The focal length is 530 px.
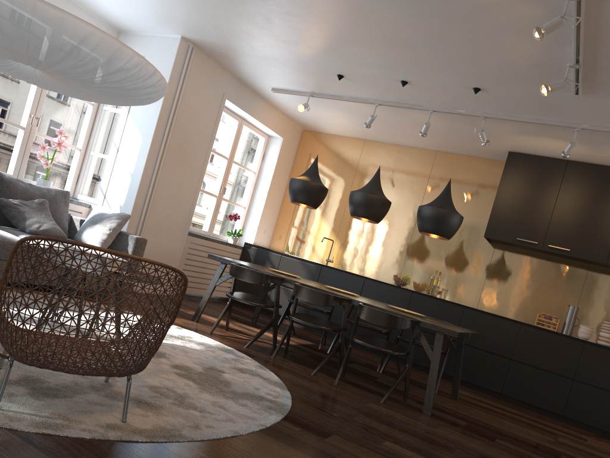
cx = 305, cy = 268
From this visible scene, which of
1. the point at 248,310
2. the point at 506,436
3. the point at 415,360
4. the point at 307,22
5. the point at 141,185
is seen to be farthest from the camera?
the point at 248,310

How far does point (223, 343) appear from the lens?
4.50 m

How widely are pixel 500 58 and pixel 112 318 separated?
11.6ft

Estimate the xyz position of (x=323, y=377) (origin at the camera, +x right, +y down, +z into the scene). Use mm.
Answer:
(148, 888, 4294)

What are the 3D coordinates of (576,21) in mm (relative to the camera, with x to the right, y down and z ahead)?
(1673, -1524, 3248)

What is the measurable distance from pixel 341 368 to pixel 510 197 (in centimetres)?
327

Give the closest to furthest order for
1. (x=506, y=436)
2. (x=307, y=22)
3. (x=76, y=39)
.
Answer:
(x=76, y=39)
(x=506, y=436)
(x=307, y=22)

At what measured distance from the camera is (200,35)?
212 inches

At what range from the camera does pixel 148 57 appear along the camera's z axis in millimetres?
5757

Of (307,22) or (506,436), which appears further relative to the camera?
(307,22)

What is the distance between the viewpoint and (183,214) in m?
6.30

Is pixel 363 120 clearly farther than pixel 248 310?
No

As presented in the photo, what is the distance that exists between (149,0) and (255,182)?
10.6 feet

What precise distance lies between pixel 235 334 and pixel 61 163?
1988 inches

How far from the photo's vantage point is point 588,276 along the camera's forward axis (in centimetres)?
612

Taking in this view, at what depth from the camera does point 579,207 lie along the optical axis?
582 cm

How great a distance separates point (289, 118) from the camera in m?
7.67

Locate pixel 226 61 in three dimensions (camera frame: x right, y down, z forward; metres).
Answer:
(-0.89, -2.34, 5.97)

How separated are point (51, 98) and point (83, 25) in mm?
53067

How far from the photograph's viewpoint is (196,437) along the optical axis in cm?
230

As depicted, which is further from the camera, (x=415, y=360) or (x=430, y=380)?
(x=415, y=360)

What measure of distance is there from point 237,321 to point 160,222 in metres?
1.43

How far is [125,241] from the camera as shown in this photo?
199 inches
